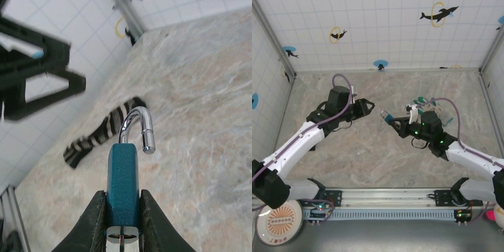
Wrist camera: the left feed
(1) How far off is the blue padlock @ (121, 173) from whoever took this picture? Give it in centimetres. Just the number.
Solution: 8.9
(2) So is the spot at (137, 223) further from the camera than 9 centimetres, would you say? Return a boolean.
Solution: false
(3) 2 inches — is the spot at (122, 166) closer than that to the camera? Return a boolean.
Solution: false
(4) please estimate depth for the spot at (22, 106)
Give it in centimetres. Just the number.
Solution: 17.8
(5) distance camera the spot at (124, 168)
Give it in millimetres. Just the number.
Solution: 91
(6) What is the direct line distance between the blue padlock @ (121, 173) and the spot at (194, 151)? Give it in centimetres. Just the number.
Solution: 26.7
